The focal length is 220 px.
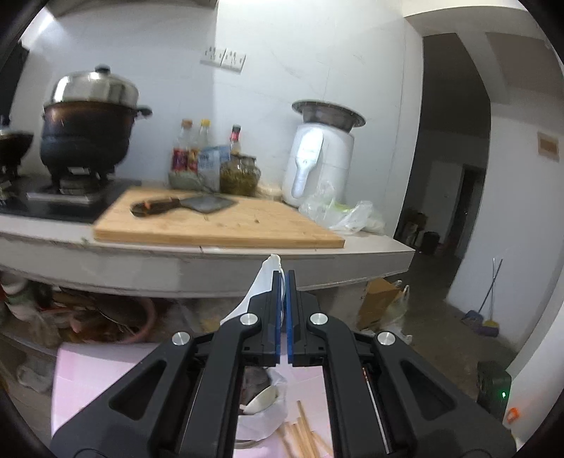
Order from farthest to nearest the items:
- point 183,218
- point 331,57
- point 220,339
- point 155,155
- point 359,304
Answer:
1. point 331,57
2. point 155,155
3. point 359,304
4. point 183,218
5. point 220,339

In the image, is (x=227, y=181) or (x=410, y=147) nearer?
(x=227, y=181)

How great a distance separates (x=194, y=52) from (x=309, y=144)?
0.596 metres

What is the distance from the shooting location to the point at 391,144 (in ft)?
3.841

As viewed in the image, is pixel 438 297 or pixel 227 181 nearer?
pixel 227 181

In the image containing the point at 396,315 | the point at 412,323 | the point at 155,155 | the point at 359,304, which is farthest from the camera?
the point at 412,323

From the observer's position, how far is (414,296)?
1.947 m

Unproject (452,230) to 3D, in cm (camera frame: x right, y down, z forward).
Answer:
(370.8, 13.5, 369.3)

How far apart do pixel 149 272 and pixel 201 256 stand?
81 millimetres

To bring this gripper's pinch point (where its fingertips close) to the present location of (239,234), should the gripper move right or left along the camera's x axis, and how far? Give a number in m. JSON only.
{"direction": "left", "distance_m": 0.068}

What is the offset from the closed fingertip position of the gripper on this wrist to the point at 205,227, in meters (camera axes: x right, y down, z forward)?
(-0.120, -0.029, 0.189)

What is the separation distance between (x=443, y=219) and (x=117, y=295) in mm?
5076

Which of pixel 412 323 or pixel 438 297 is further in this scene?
pixel 438 297

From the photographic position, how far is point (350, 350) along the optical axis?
0.061 meters

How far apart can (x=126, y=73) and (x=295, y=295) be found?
0.936 metres

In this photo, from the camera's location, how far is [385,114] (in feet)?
3.525

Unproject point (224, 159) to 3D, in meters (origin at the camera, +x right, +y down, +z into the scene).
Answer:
(-0.187, -0.203, 0.645)

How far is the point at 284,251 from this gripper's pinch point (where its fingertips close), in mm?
220

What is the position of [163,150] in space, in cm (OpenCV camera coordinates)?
(-44.1, -26.9, 67.3)

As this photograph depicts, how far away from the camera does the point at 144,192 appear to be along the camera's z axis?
442 millimetres

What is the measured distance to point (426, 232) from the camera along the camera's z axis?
383.5cm

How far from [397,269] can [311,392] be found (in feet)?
1.289

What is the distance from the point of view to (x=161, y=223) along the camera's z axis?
29.0cm

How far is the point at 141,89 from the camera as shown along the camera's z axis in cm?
55.5

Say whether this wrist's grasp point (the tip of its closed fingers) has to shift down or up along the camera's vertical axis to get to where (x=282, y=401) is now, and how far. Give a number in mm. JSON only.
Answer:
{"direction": "down", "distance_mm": 194}

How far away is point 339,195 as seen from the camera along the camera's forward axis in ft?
2.358

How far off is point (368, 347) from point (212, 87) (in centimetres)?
88.3
